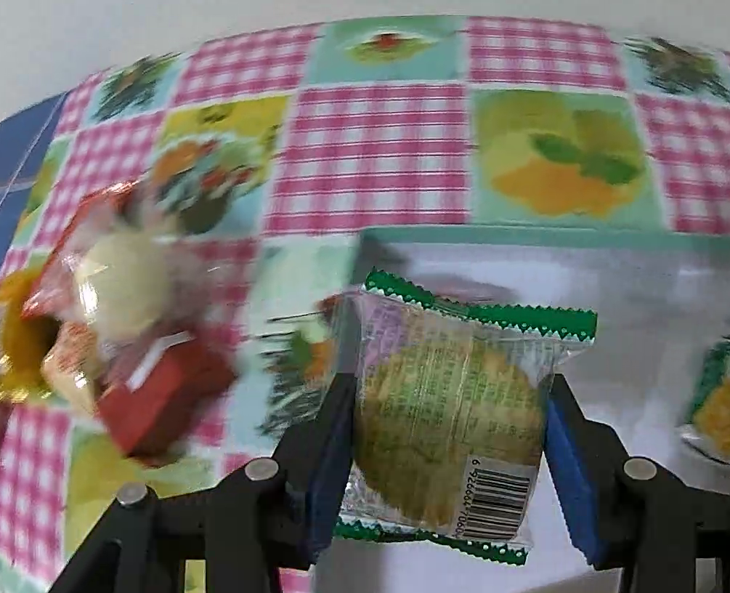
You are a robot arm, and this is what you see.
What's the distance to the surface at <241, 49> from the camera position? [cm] 33.6 centimeters
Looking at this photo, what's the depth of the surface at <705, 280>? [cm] 19.4 centimeters
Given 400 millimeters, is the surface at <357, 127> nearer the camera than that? yes
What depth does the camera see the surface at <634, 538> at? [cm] 5.8 centimeters
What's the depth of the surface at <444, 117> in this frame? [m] 0.270 meters
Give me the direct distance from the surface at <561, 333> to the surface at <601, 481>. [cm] 4.7 centimeters
